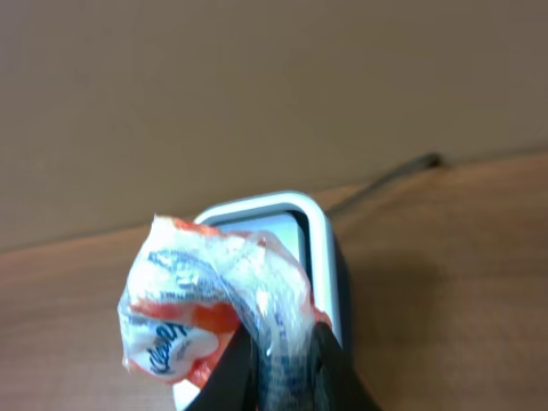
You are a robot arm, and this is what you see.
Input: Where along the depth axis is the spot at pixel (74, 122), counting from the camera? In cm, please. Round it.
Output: 30 cm
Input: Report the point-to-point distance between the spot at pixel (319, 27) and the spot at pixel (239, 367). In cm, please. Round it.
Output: 21 cm
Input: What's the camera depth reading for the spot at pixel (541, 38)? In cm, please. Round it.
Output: 21 cm
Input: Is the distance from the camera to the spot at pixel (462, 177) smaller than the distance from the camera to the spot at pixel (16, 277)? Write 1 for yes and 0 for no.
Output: 1
